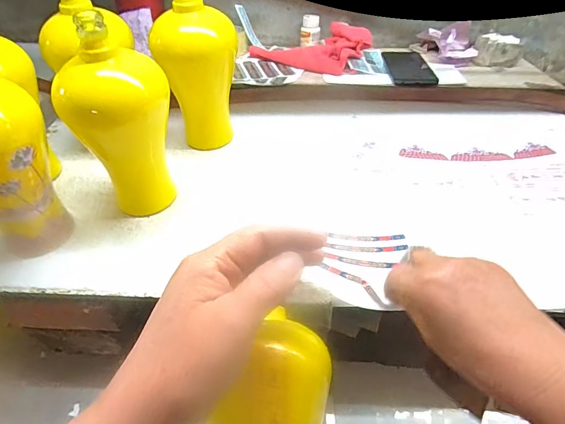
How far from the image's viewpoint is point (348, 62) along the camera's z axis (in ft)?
2.25

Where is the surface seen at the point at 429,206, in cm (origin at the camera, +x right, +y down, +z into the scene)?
(17.7, -0.6, 47.0)

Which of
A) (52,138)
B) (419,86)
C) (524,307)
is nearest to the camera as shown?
(524,307)

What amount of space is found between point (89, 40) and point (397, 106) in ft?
1.47

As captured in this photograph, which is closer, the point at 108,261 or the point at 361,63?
the point at 108,261

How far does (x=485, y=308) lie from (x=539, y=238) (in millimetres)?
218

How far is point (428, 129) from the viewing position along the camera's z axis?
57.5cm

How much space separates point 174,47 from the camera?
46.3 cm

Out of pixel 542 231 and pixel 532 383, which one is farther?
pixel 542 231

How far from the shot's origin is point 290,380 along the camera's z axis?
274 millimetres

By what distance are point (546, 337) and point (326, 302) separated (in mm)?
157

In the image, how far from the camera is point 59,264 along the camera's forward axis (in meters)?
0.41

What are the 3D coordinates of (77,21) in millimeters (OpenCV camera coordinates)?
(-179, -167, 341)

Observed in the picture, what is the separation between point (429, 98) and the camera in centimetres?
62.7

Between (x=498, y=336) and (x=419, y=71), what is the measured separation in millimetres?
564

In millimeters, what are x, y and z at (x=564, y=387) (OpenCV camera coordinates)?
(162, 101, 224)

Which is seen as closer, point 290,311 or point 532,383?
point 532,383

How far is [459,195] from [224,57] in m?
0.33

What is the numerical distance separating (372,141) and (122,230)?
1.159 feet

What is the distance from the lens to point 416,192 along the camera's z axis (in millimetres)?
487

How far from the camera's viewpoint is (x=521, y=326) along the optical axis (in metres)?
0.25

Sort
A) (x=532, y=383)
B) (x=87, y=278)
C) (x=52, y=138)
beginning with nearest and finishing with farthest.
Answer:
(x=532, y=383) < (x=87, y=278) < (x=52, y=138)

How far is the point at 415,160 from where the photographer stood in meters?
0.53
